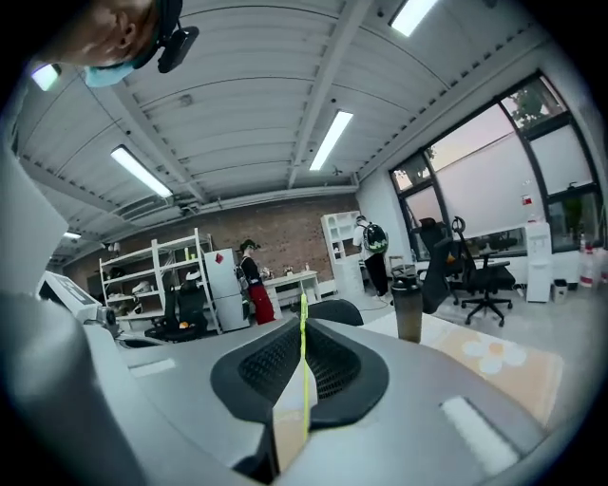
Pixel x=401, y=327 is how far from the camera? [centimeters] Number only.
34.0

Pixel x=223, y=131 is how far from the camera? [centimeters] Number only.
140.9

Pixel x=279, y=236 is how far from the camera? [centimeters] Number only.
321.0

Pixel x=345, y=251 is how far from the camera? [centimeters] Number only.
333.8

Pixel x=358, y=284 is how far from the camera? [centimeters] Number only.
282.2

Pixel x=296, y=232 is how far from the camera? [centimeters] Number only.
330.6

